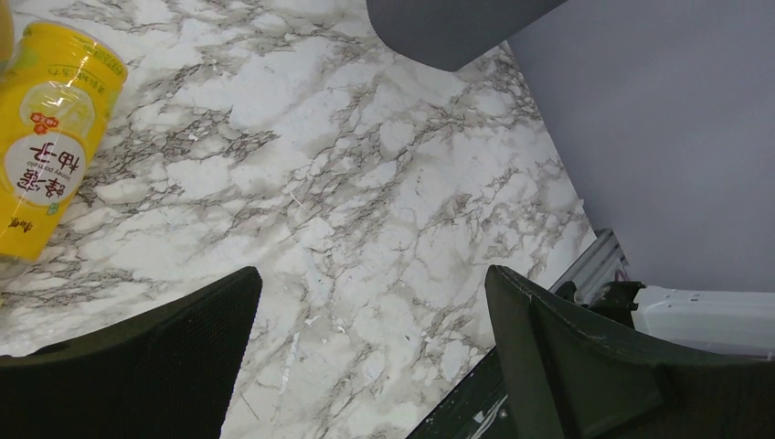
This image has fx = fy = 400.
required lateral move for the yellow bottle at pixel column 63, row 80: left
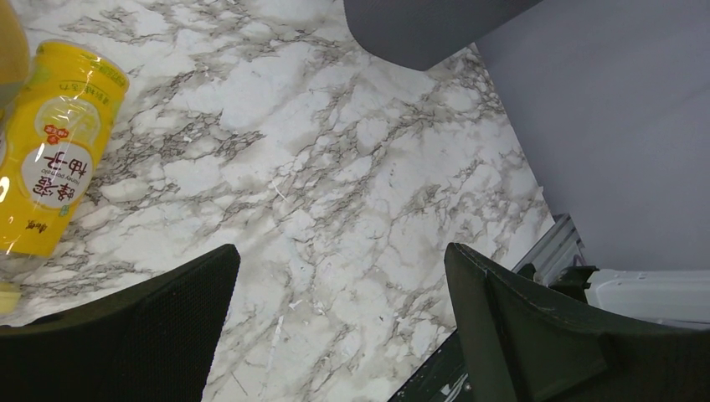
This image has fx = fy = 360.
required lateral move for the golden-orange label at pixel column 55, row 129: left
